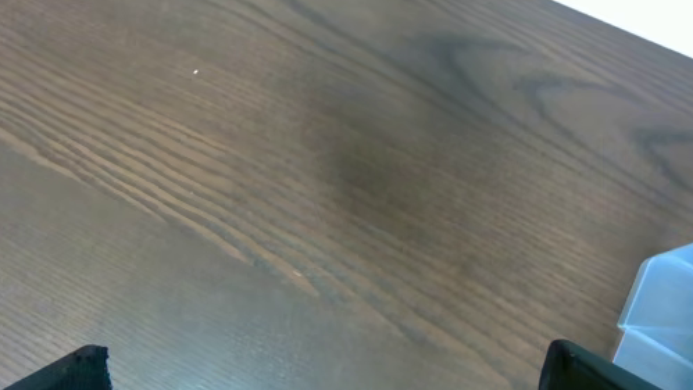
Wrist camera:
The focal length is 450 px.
How far back from the lens is the surface at (x=511, y=213)? I need it in millimetres. Number only.
Answer:
390
How far away from the viewer does the surface at (x=371, y=325) sit? I need it in millimetres. Number only.
Answer:
350
What depth does the camera see the surface at (x=595, y=271) at? I need it in millimetres. Number only.
Answer:
385
Check whether the distance from the camera to the surface at (x=535, y=382) exceeds 200 millimetres.
Answer:
Yes
Camera distance of the surface at (x=411, y=321)? I need it in millimetres. Number only.
Answer:
355
